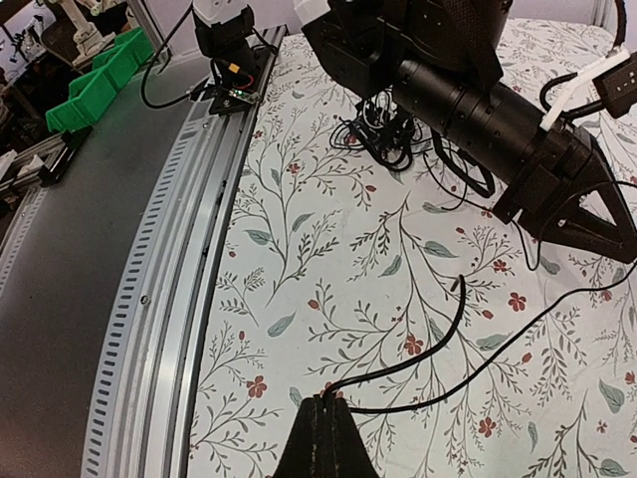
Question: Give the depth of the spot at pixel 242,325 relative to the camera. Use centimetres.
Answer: 29.2

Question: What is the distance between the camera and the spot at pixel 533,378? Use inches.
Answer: 8.3

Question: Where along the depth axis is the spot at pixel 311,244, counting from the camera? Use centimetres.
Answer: 32.2

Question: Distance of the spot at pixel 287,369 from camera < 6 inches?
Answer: nope

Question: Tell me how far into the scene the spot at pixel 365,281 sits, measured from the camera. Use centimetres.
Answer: 28.9

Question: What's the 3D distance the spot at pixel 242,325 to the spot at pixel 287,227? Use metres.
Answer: 0.107

